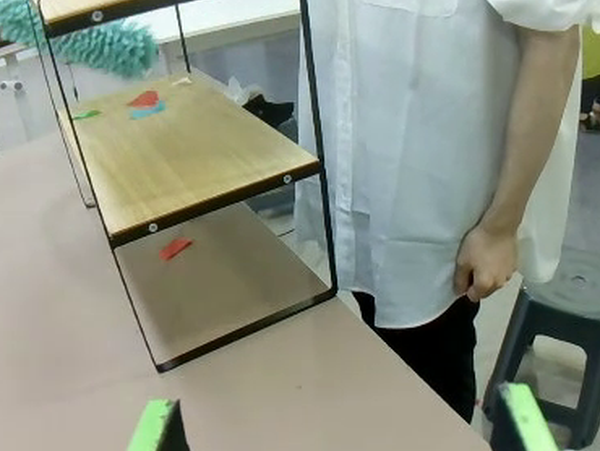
Query: What's the distance between the dark stool seen at (576,313) and the shelf seen at (195,153)?
Result: Approx. 37.1 in.
Query: How much farther away does the dark stool seen at (576,313) sit than the surface at (164,369)?
Result: Approx. 23.8 in.
Query: Please tell me the depth of the shelf seen at (195,153) as seen from the camera.
Result: Approx. 22.9 in.
